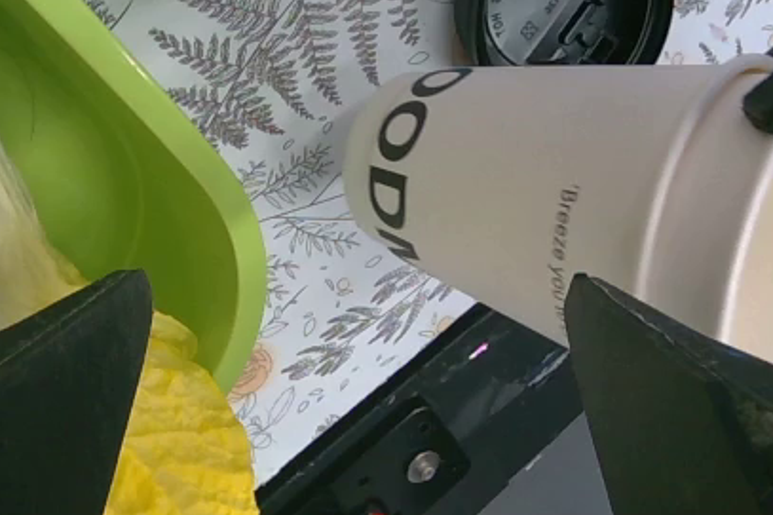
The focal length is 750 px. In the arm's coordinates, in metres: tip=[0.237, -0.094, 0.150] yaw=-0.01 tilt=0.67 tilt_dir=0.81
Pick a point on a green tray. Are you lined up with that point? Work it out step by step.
Green tray: pixel (128, 185)
Where the gripper would land if lowered vertically: (256, 192)
Gap right in the image ≈ -0.021 m
Gap up in the image ≈ -0.018 m
Image right, in the arm's axes = (cos(yaw), sin(yaw)) = (cos(-0.01), sin(-0.01)) = (1.000, -0.010)
Image up, in the arm's axes = (-sin(yaw), cos(yaw)) = (0.010, 1.000)
Move = gap right × image right + gap up × image up = -0.021 × (1.000, -0.010) + (-0.018) × (0.010, 1.000) = (-0.021, -0.018) m
Target = tip + move = (0.237, -0.094) + (-0.021, -0.018) = (0.216, -0.112) m
Distance to move = √((-0.021)² + (-0.018)²) = 0.028 m
Lined up (within 0.02 m)? 0.028 ≥ 0.02, so no
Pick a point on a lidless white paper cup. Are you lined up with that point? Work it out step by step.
Lidless white paper cup: pixel (513, 179)
Where the gripper would land if lowered vertically: (256, 192)
Gap right in the image ≈ 0.050 m
Gap up in the image ≈ 0.009 m
Image right, in the arm's axes = (cos(yaw), sin(yaw)) = (cos(-0.01), sin(-0.01)) = (1.000, -0.010)
Image up, in the arm's axes = (-sin(yaw), cos(yaw)) = (0.010, 1.000)
Move = gap right × image right + gap up × image up = 0.050 × (1.000, -0.010) + 0.009 × (0.010, 1.000) = (0.050, 0.008) m
Target = tip + move = (0.237, -0.094) + (0.050, 0.008) = (0.287, -0.086) m
Distance to move = √(0.050² + 0.008²) = 0.051 m
Lined up (within 0.02 m)? 0.051 ≥ 0.02, so no
